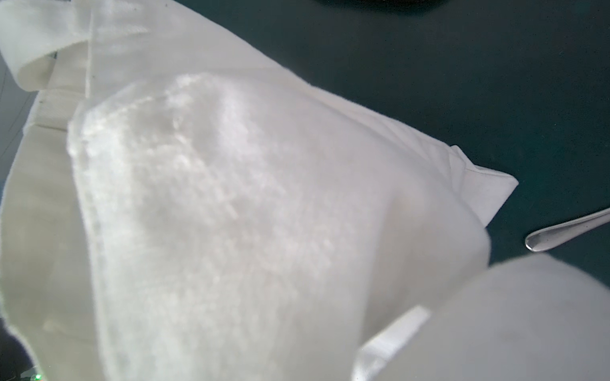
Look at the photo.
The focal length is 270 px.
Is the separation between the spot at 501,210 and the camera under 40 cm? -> yes
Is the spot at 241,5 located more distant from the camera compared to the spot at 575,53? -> yes
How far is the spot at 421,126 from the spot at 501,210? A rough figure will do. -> That's roughly 11 cm.
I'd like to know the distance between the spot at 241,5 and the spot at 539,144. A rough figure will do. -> Estimated: 41 cm.
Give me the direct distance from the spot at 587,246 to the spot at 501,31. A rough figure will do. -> I get 21 cm.
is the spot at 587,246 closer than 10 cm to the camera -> no
